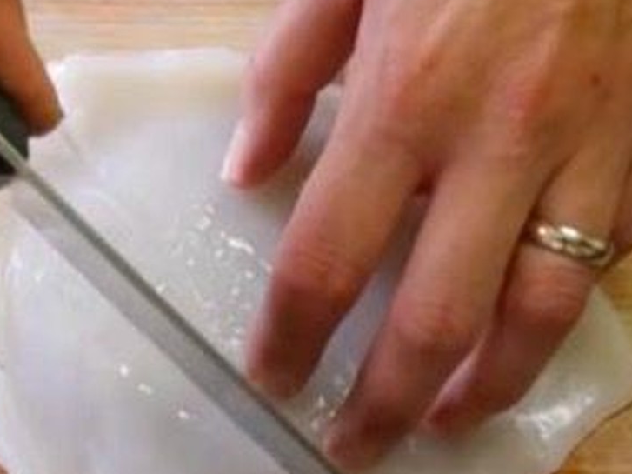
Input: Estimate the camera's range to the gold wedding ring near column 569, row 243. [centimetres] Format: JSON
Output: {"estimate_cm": 71.0}
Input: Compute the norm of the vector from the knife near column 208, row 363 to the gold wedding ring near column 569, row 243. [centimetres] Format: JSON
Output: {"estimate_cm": 9.6}
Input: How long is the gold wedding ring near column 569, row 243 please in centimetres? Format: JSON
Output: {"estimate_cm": 2.3}
